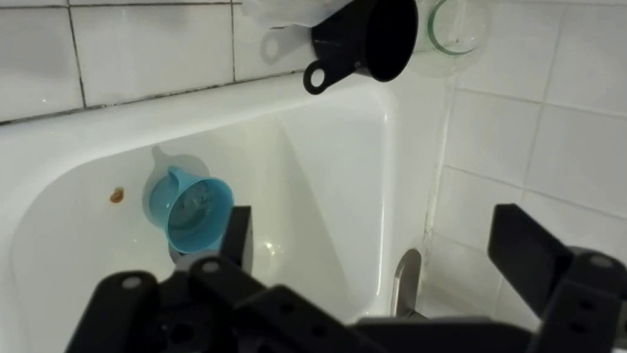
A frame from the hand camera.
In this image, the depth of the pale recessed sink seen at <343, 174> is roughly 60.7 centimetres.
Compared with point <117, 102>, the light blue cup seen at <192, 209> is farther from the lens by 29.3 centimetres.
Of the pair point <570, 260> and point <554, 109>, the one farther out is point <554, 109>.
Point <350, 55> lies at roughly 33.3 centimetres from the camera.
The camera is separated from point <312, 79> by 32.3 centimetres.
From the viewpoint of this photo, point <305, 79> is 31.2 centimetres away.
